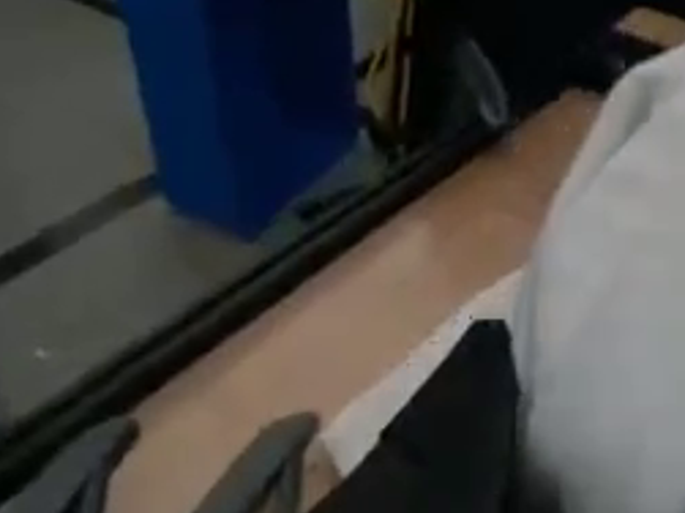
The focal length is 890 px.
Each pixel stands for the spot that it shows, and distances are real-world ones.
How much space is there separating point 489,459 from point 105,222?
174.7cm

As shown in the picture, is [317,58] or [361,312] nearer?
[361,312]

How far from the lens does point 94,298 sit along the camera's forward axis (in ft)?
5.212

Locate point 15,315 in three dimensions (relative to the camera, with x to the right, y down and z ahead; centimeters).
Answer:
(-54.5, 9.6, 155.7)

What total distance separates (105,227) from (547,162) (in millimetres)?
1290

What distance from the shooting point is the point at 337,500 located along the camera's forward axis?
0.065 meters

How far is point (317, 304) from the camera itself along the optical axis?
494 millimetres

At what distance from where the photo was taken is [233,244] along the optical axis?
66.75 inches

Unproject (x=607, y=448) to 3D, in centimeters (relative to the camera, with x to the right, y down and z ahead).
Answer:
(2.2, 1.6, 7.2)

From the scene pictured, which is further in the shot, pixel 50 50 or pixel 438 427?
pixel 50 50

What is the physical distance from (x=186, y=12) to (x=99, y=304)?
20.46 inches

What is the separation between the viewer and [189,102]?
159.3 centimetres

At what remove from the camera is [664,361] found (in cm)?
7.1

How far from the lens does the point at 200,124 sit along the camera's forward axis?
1606 mm

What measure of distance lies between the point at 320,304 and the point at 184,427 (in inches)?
4.07

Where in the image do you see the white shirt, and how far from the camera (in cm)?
[607, 446], 7.2 cm

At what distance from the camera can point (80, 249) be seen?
5.559ft
